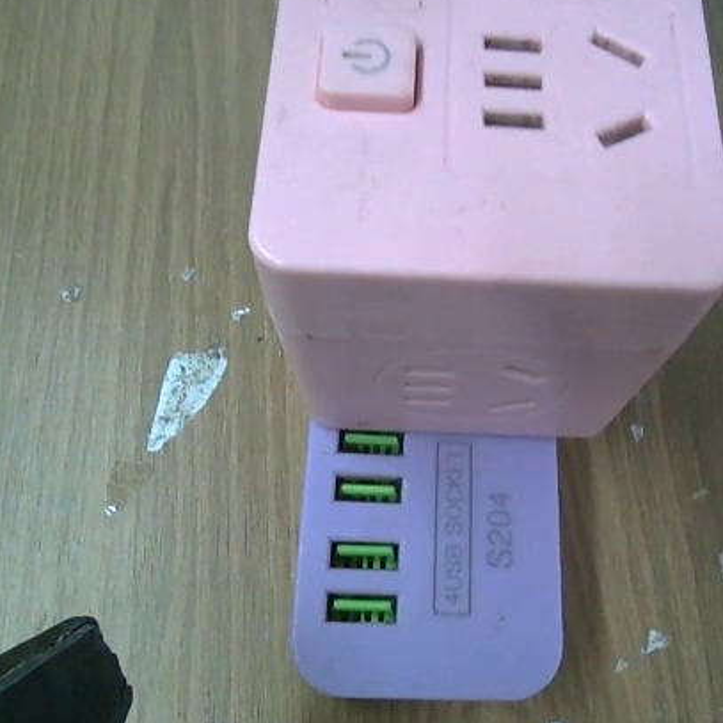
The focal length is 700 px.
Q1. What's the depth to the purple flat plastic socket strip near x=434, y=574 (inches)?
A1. ~5.0 in

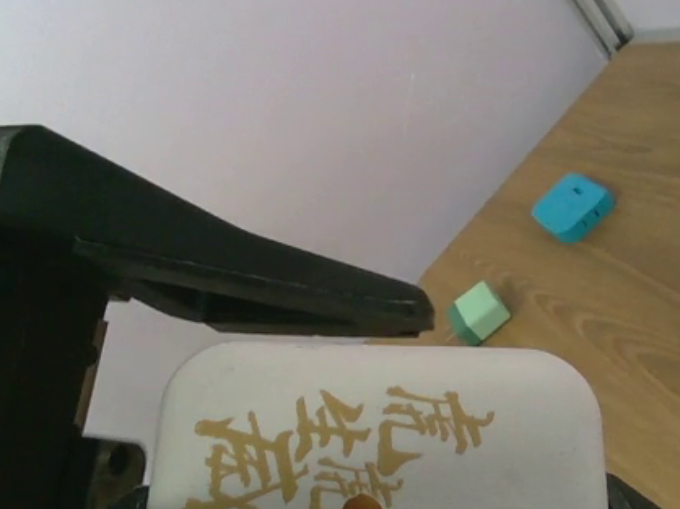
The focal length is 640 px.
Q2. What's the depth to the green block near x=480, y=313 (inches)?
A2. ~20.9 in

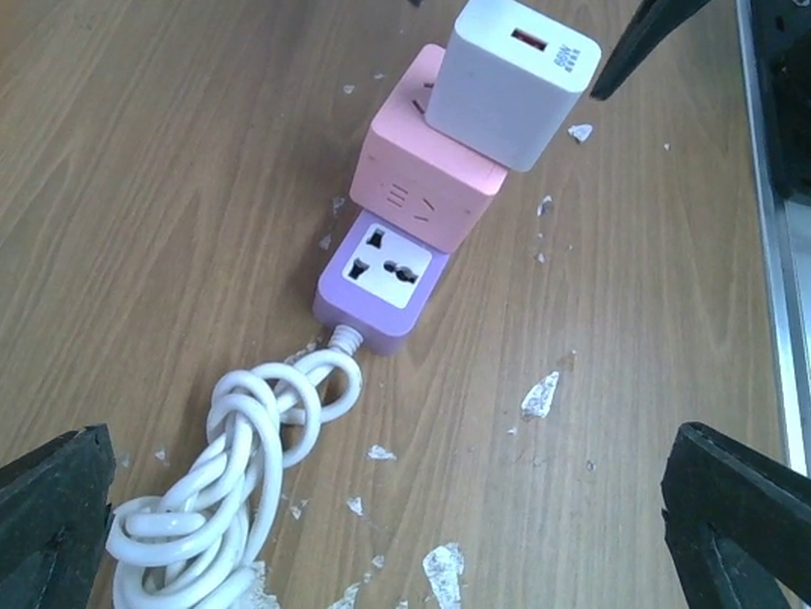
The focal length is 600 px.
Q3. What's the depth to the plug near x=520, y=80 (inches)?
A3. ~8.0 in

